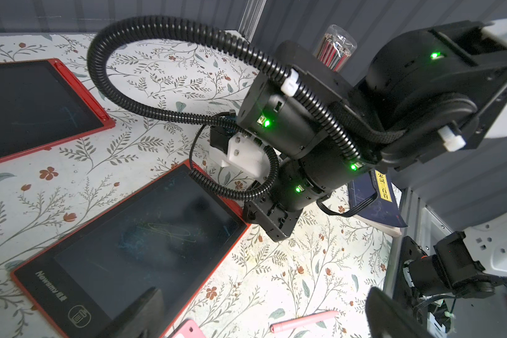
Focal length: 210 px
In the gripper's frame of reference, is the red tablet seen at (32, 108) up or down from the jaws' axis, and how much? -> It's 4 cm up in the gripper's frame.
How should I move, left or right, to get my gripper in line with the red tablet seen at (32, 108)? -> The red tablet seen at (32, 108)? left.
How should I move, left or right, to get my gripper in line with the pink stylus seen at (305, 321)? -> The pink stylus seen at (305, 321)? right.
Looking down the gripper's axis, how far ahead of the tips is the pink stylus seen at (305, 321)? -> It's 11 cm.
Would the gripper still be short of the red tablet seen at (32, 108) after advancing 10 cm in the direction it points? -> yep
